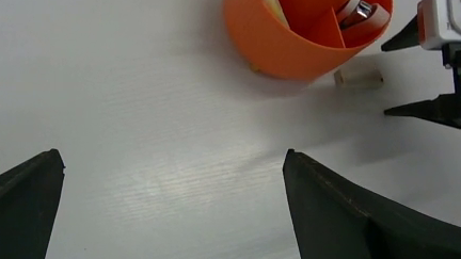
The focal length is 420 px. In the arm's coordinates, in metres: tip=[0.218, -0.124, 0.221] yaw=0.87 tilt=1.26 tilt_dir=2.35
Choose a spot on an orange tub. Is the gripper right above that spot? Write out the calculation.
Orange tub: at (304, 53)
Spot straight below the gripper: (111, 225)
Offset right in the image ≈ 0.149 m
Offset up in the image ≈ 0.138 m
Image right, in the arm's axes = (cos(yaw), sin(yaw)) = (cos(0.87), sin(0.87)) = (0.645, 0.764)
Image up, in the arm's axes = (-sin(yaw), cos(yaw)) = (-0.764, 0.645)
Move = offset right × image right + offset up × image up = 0.149 × (0.645, 0.764) + 0.138 × (-0.764, 0.645) = (-0.009, 0.203) m
Goal = tip + move = (0.218, -0.124) + (-0.009, 0.203) = (0.209, 0.079) m
Length of the move = √((-0.009)² + 0.203²) = 0.203 m
Lined up (within 0.02 m)? 0.203 ≥ 0.02, so no
